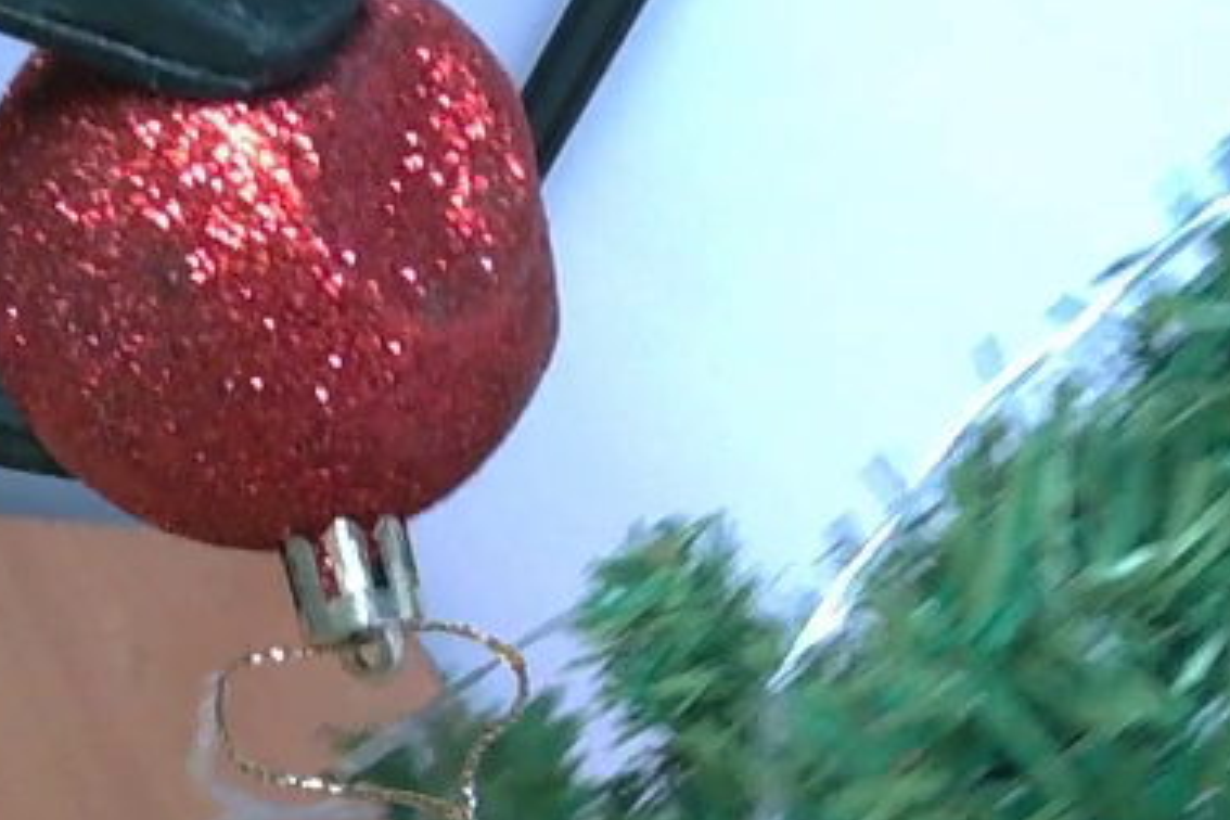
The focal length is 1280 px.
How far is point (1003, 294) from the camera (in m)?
0.588
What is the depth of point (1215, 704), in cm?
14.6
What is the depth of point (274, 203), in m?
0.087
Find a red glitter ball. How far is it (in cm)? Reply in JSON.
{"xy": [271, 310], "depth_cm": 8.9}
